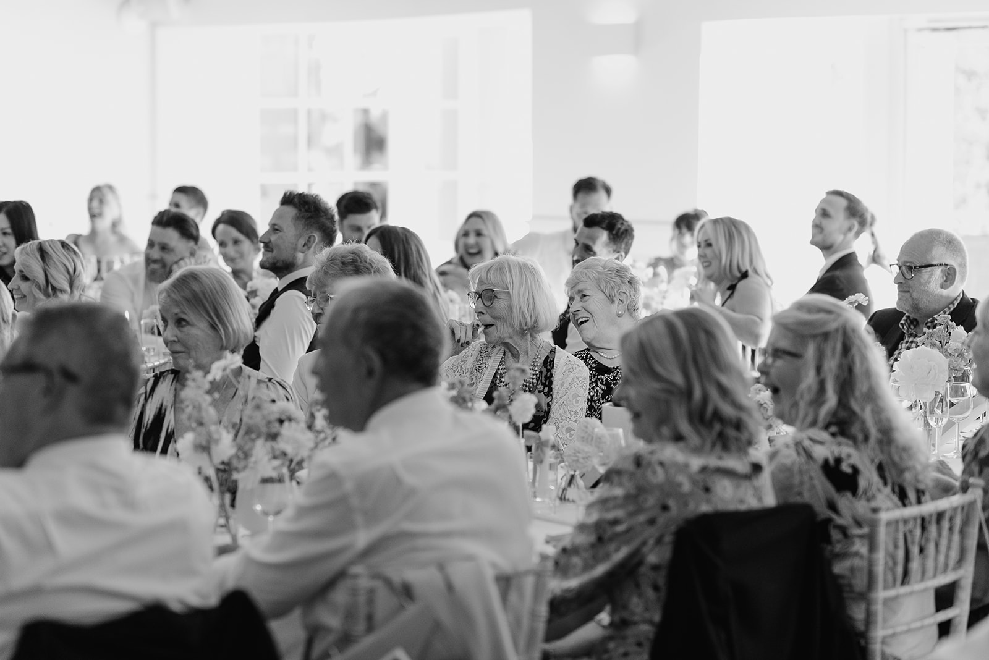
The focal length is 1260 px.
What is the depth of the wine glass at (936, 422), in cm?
451.2
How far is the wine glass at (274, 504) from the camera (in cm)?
291.8
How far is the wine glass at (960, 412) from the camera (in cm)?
449.4
